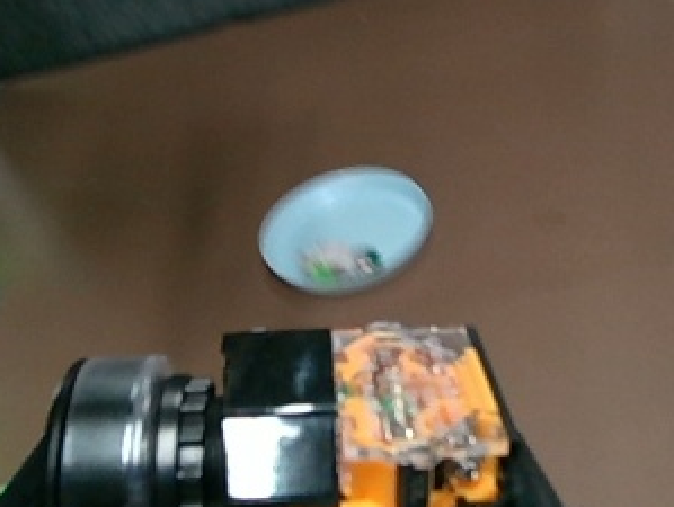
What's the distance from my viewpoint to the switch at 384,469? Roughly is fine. 0.13 m
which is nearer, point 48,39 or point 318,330 point 318,330
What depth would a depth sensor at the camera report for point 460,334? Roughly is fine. 0.15 m
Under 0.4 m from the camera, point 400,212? nope
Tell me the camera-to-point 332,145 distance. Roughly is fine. 1.10 m
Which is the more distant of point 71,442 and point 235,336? point 235,336
